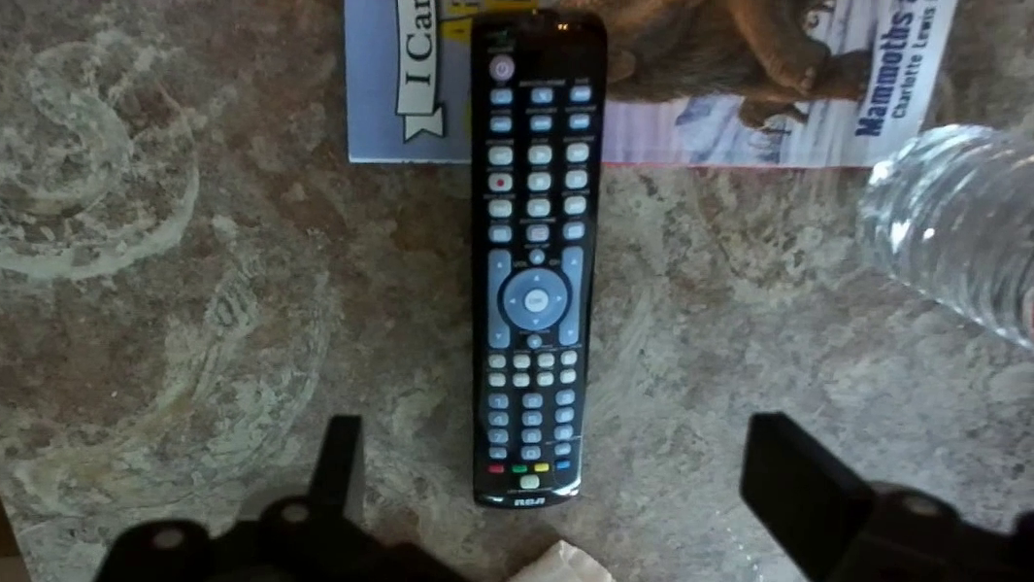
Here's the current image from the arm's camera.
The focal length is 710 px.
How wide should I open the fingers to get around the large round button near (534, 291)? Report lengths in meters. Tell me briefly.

0.024 m wide.

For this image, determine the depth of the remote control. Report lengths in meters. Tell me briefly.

Estimated at 0.226 m.

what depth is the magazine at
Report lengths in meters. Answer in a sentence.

That's 0.258 m.

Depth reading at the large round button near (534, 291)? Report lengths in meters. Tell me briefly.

Maybe 0.258 m.

